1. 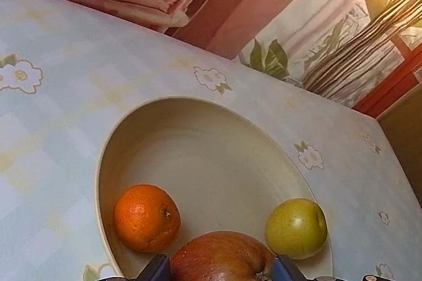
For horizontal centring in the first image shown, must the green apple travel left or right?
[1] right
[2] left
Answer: [2] left
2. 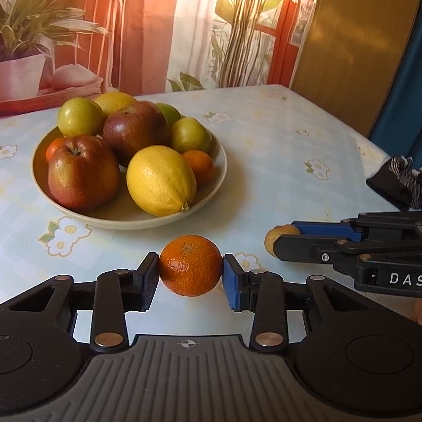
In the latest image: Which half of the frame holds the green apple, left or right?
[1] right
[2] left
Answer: [2] left
